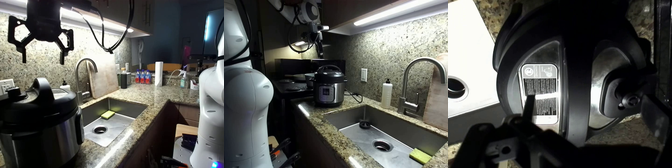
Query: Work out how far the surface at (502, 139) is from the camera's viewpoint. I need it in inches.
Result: 4.3 inches
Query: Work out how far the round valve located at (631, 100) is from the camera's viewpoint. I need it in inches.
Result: 10.0 inches
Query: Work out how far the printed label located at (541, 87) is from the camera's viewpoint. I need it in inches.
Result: 10.7 inches
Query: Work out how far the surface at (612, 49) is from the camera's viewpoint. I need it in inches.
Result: 9.8 inches
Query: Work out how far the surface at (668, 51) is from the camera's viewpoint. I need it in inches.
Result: 20.8 inches
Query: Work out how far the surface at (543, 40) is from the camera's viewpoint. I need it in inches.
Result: 9.4 inches
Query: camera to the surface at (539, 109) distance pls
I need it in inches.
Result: 11.4 inches
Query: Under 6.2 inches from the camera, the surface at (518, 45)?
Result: no
